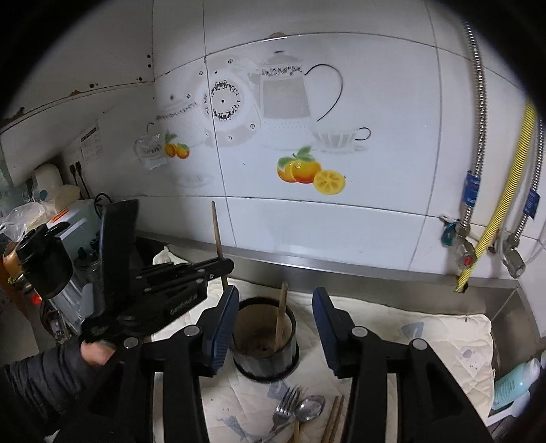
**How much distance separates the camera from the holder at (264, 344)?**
13.0 in.

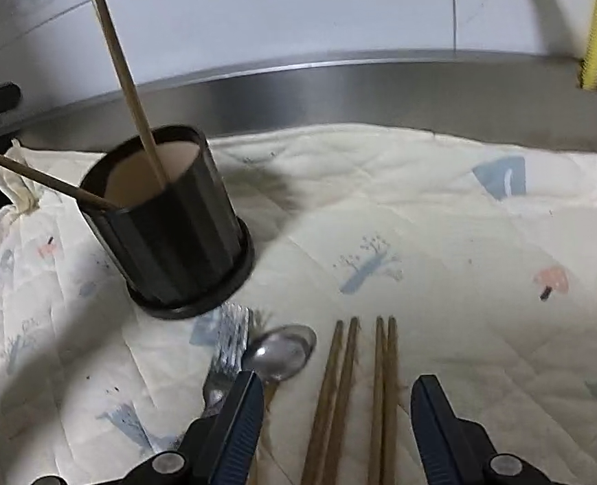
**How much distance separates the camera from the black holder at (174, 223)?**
10.4 in.

